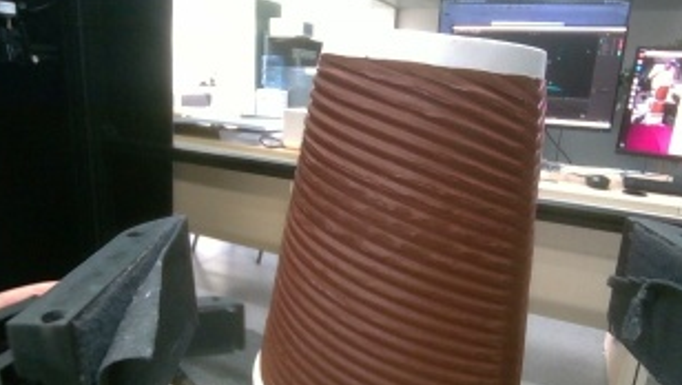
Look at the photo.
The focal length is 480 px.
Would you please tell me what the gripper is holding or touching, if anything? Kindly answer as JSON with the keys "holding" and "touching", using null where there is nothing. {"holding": null, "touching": null}
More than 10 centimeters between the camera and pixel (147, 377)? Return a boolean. false
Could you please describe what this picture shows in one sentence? An upside-down brown ridged paper cup stands between the dark jaws of a gripper, with desks and lit monitors in the room behind it.
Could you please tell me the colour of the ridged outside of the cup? The ridged outside of the cup is brown.
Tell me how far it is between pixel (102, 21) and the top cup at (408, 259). 150.9 centimeters
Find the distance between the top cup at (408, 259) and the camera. 11.4 centimeters
